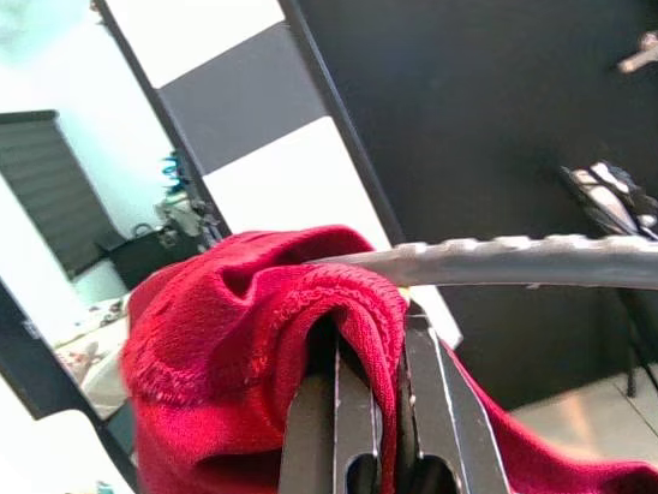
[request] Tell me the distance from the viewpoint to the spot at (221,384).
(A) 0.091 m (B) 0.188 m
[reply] (A)
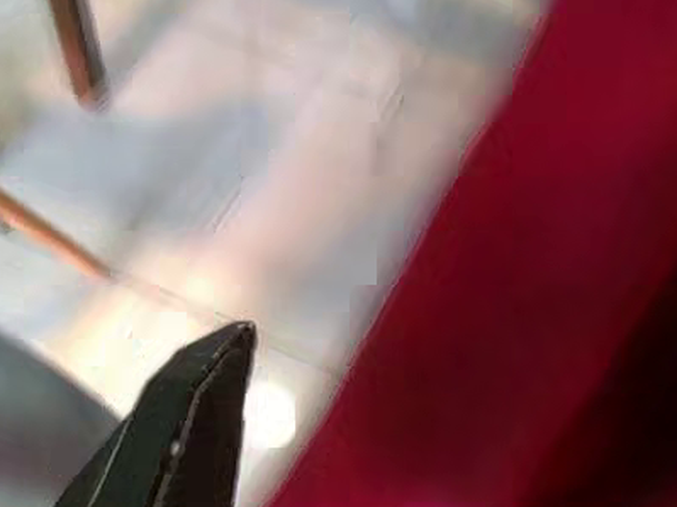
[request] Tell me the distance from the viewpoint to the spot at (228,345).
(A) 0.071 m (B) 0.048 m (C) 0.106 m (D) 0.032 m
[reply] (C)
